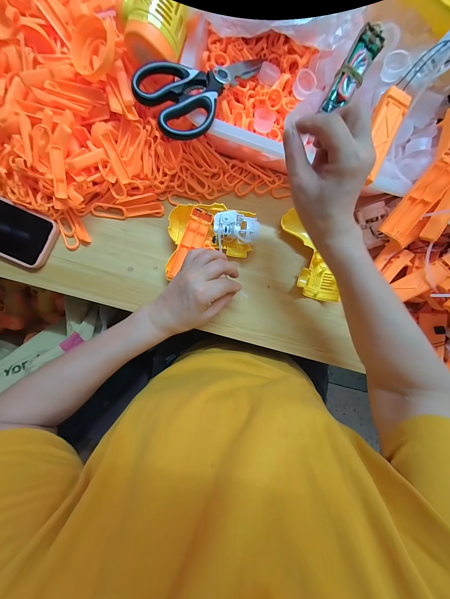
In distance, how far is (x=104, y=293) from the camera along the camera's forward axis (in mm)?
348

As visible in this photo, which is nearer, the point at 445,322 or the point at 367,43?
the point at 367,43

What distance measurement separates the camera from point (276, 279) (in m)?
0.367

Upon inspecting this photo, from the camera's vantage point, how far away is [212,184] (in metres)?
0.346

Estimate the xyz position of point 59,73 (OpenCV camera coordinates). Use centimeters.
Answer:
(-20.5, -28.0, 26.8)

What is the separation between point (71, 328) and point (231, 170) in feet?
1.338

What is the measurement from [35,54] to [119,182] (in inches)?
6.39

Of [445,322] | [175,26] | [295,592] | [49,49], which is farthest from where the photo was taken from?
[445,322]

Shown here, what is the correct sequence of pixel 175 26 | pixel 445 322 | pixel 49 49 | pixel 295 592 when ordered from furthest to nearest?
pixel 445 322
pixel 49 49
pixel 175 26
pixel 295 592

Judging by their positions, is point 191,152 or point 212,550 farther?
point 191,152

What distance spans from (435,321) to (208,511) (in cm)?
39.9

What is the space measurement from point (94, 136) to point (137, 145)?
0.064m

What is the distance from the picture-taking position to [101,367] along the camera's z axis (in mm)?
267

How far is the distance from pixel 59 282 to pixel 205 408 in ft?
0.986

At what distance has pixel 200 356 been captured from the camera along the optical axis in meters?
0.364

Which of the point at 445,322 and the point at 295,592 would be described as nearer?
the point at 295,592

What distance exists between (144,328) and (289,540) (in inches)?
9.11

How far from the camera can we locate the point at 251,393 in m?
0.261

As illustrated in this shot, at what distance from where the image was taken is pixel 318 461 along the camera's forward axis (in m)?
0.196

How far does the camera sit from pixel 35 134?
0.276 metres

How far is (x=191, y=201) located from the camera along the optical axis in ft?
1.170

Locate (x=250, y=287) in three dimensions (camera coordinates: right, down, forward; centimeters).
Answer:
(4.2, -1.9, 35.8)

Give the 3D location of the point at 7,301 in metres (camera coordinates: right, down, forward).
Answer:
(-0.622, 0.006, 0.621)
